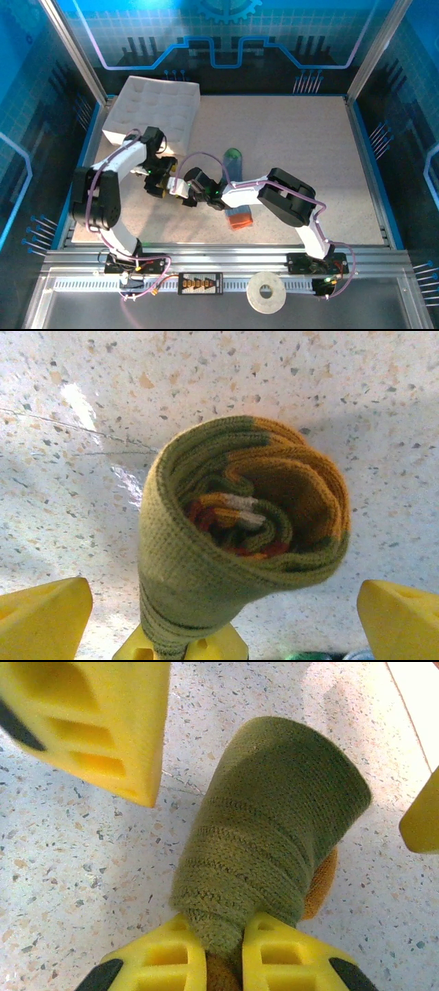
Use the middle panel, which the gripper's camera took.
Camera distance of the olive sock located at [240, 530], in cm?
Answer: Depth: 9.1 centimeters.
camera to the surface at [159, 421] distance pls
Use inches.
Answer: That's 3.9 inches.
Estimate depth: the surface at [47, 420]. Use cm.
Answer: That's 9.8 centimeters.
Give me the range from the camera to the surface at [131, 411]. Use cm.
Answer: Its depth is about 9.7 centimeters.
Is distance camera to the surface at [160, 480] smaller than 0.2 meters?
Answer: yep
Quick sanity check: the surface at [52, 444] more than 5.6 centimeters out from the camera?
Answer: yep
